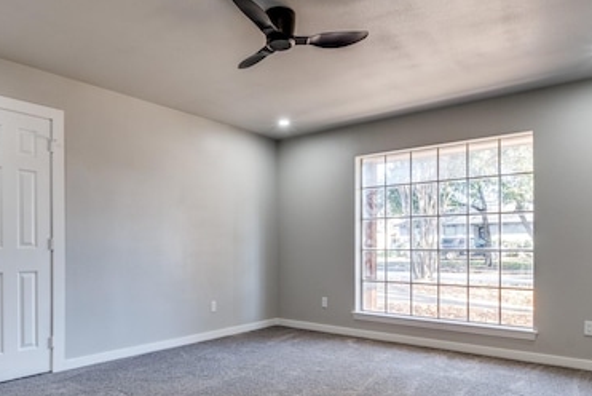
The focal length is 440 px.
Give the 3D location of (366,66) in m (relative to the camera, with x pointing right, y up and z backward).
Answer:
(0.57, 1.06, -3.82)

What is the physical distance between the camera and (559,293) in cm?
405

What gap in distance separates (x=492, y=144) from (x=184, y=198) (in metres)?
3.30

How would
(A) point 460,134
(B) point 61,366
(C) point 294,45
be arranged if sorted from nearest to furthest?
1. (C) point 294,45
2. (B) point 61,366
3. (A) point 460,134

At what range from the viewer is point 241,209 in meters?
5.64

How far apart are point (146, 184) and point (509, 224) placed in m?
3.68

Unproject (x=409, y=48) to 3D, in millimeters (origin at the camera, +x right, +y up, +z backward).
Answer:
(843, 1099, -3520)

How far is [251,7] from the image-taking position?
254cm

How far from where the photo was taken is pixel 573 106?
4181 millimetres

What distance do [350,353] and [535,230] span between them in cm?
212

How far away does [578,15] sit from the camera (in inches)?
120

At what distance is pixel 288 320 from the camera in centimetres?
591

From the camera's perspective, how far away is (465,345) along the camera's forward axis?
4459 mm

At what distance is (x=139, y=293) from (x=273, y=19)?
2.92m

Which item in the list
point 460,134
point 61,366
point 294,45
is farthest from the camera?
point 460,134

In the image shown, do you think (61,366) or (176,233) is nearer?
(61,366)

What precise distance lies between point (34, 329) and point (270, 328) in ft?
9.50

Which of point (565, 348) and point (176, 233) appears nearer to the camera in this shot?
point (565, 348)

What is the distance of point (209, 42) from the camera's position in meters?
3.34

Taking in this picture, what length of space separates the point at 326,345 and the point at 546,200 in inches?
102

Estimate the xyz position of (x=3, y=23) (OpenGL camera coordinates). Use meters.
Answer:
(-1.96, 1.15, -3.08)

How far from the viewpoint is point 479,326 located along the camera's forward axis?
14.4ft

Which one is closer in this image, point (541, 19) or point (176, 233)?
point (541, 19)
